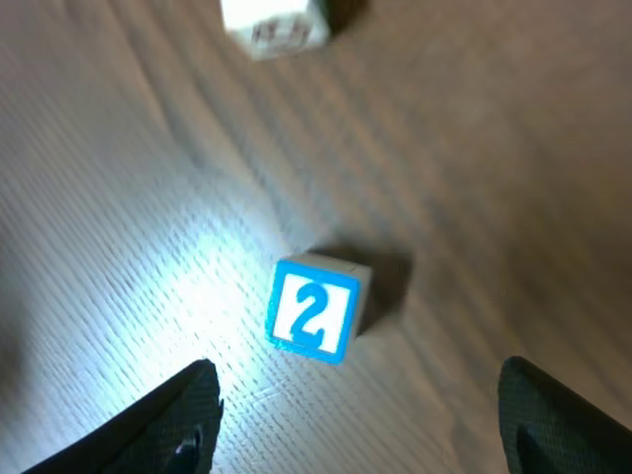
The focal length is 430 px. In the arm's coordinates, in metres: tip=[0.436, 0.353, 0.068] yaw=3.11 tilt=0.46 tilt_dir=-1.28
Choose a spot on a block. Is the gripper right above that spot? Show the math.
Block: at (320, 283)
Spot straight below the gripper: (382, 324)
Offset right in the picture ≈ -0.018 m
Offset up in the picture ≈ 0.019 m
Picture right, in the arm's axes = (cos(yaw), sin(yaw)) = (cos(3.11), sin(3.11)) = (-1.000, 0.032)
Picture up, in the arm's axes = (-sin(yaw), cos(yaw)) = (-0.032, -1.000)
Move = offset right × picture right + offset up × picture up = -0.018 × (-1.000, 0.032) + 0.019 × (-0.032, -1.000) = (0.017, -0.020) m
Goal = tip + move = (0.436, 0.353) + (0.017, -0.020) = (0.453, 0.333) m
Length of the move = √(0.017² + (-0.020)²) = 0.026 m
Lined up (within 0.02 m)? 0.026 ≥ 0.02, so no
